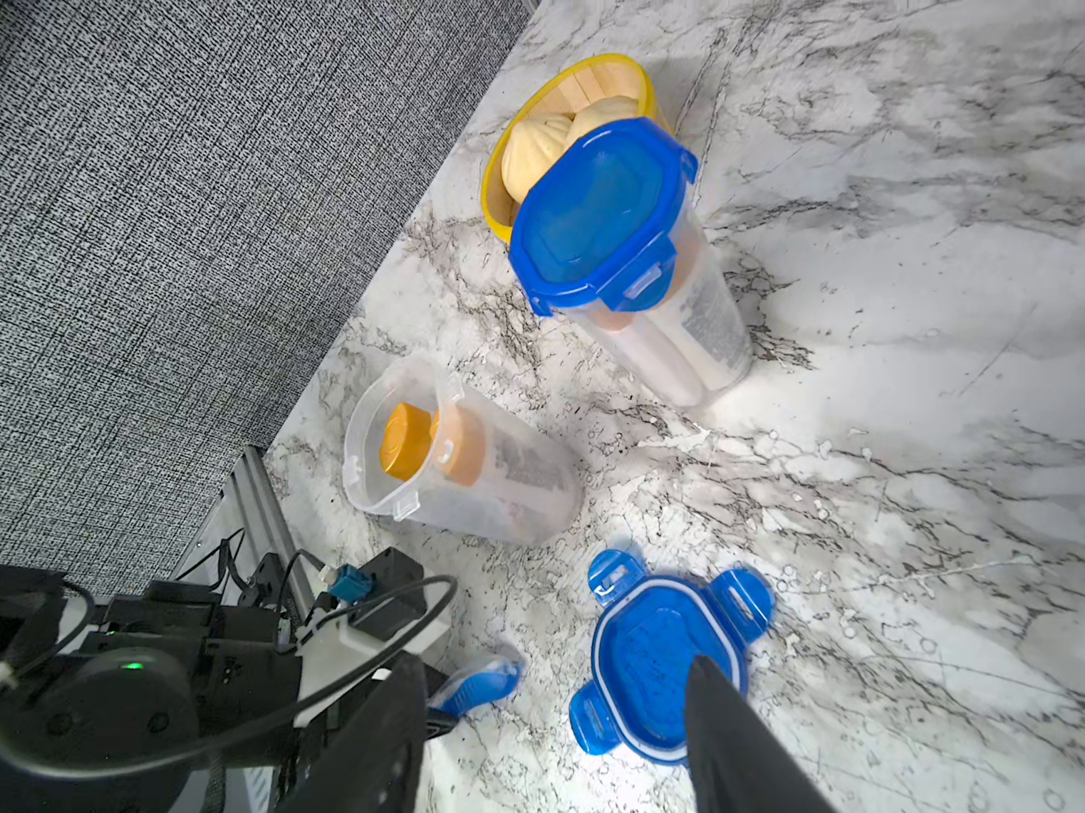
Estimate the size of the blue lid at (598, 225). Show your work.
True size ~ 8.5 cm
Edges: (579, 306), (624, 120)
Apparent size = sqrt((624 - 579)**2 + (306 - 120)**2) = 191 px
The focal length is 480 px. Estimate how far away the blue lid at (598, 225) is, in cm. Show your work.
Depth = focal length * true size / apparent size = 480 * 8.5 / 191 = 21.4 cm
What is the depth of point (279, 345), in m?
0.680
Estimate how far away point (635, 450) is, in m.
0.325
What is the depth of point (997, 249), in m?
0.245
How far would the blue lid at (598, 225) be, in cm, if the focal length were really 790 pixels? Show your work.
Depth = focal length * true size / apparent size = 790 * 8.5 / 191 = 35.2 cm
